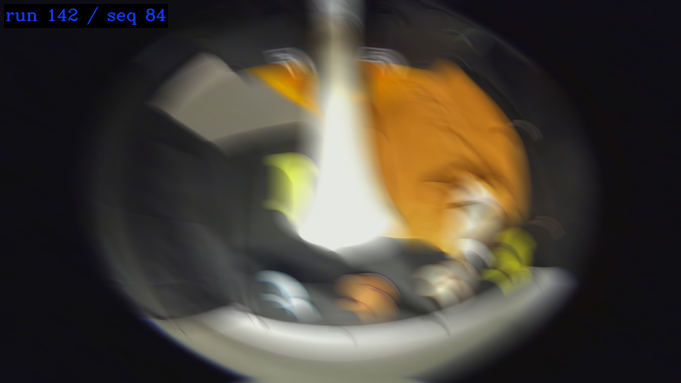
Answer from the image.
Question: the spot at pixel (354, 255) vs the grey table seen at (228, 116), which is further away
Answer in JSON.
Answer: {"estimate": "spot at pixel (354, 255)"}

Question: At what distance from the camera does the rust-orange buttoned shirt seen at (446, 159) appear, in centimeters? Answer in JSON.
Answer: {"estimate_cm": 30.2}

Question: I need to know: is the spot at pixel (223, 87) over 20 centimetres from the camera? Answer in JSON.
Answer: {"estimate": true}

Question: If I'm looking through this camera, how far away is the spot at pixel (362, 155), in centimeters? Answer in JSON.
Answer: {"estimate_cm": 11.5}

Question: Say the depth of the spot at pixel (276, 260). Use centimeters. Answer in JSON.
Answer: {"estimate_cm": 73.5}

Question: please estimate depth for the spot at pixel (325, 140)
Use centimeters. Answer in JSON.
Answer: {"estimate_cm": 11.3}

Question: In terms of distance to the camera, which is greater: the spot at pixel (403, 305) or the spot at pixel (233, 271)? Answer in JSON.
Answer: {"estimate": "spot at pixel (233, 271)"}

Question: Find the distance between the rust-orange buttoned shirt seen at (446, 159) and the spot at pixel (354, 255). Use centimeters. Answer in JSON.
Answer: {"estimate_cm": 58.3}

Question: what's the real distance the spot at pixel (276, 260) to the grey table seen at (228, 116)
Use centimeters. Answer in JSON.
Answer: {"estimate_cm": 73.1}

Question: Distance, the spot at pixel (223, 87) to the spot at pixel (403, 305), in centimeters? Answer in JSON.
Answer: {"estimate_cm": 111.3}

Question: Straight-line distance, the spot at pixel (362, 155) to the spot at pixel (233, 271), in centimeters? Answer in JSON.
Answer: {"estimate_cm": 104.4}

